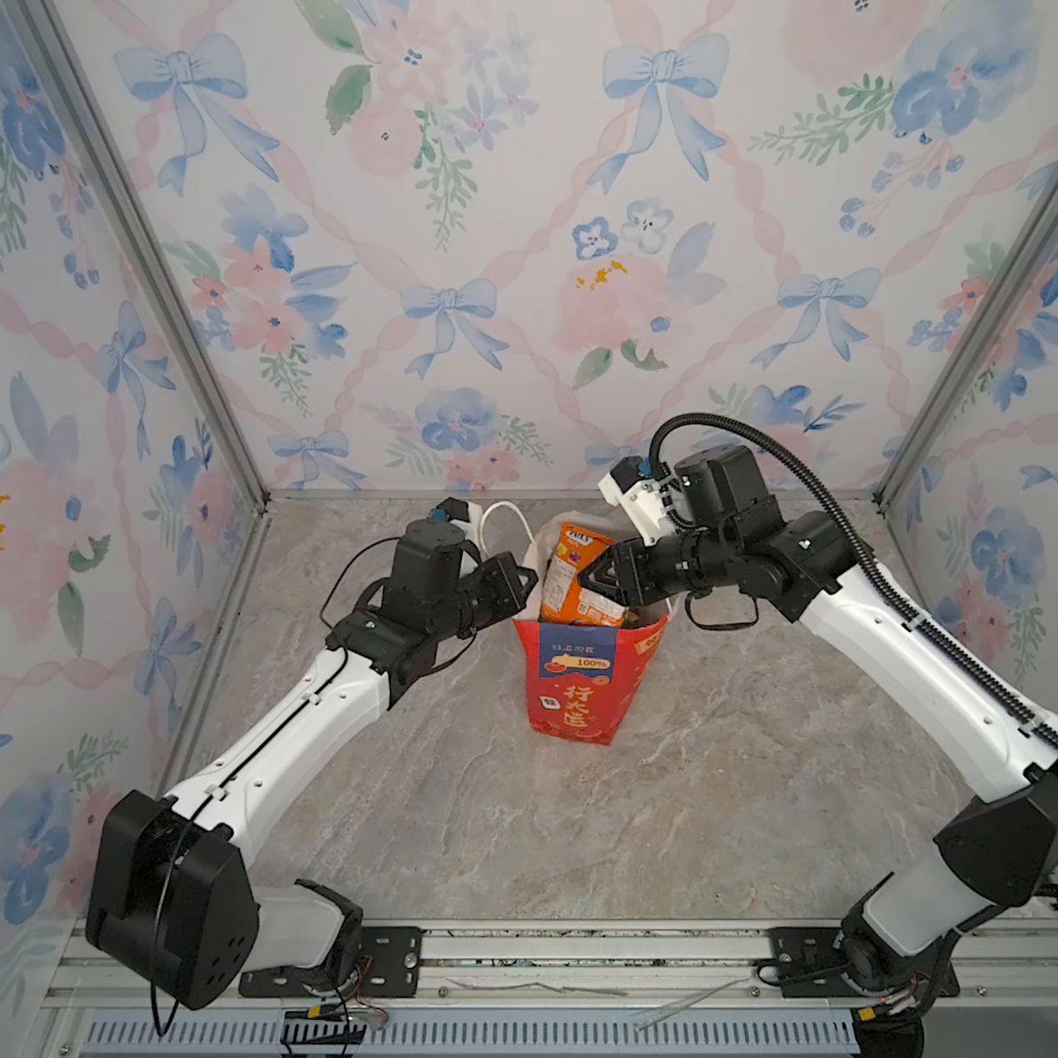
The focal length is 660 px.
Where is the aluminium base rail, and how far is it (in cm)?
(492, 989), 74.1 cm
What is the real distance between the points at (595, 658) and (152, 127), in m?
0.833
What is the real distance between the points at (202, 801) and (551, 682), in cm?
44.2
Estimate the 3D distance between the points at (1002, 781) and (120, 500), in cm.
98.4
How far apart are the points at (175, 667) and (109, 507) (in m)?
0.273
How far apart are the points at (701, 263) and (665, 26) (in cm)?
28.0
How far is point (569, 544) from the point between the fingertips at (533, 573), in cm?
5.6
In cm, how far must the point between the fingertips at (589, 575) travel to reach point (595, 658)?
9.9
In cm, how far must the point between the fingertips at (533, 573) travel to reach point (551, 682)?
13.6
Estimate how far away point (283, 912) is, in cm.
54.8
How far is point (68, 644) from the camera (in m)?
0.755
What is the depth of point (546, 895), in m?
0.806
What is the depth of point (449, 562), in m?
0.618
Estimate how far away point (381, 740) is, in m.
0.934
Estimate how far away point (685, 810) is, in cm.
87.2
